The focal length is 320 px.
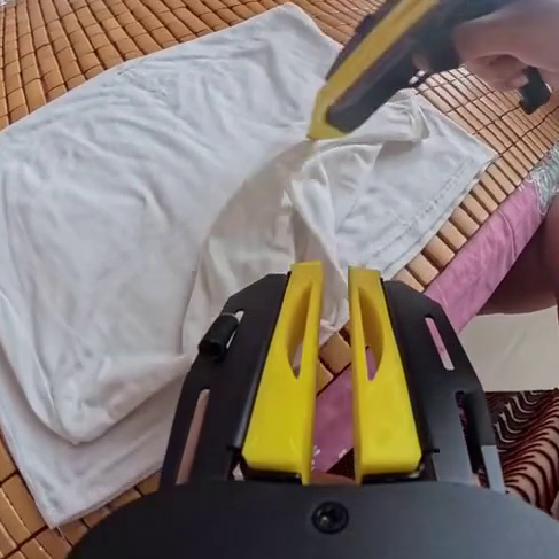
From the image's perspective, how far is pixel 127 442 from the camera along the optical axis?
187 mm

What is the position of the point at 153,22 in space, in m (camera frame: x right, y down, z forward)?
(-0.195, -0.348, 0.351)

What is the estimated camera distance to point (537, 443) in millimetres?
225

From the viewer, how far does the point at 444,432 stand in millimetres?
61

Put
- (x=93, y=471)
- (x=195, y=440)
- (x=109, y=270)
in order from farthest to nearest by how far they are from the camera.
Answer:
(x=109, y=270), (x=93, y=471), (x=195, y=440)

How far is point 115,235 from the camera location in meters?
0.23

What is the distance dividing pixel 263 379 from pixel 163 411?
15.2cm

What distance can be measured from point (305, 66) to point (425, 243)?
244 millimetres

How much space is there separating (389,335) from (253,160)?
0.23 meters

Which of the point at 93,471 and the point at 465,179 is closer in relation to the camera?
the point at 93,471

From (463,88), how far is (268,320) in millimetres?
468

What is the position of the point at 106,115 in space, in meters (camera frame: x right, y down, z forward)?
(-0.179, -0.157, 0.277)

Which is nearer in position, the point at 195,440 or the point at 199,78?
the point at 195,440

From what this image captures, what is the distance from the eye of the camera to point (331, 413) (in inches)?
8.75

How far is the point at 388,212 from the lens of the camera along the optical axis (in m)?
0.27

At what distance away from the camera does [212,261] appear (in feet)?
0.77

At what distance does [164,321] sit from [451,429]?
197 millimetres

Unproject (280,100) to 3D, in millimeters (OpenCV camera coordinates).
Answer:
(-4, -182, 302)

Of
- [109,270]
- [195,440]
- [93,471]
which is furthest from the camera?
[109,270]

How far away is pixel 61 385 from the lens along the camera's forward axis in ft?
0.62

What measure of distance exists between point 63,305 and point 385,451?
232 millimetres

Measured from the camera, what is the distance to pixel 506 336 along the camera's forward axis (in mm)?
1107

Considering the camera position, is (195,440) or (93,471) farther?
(93,471)
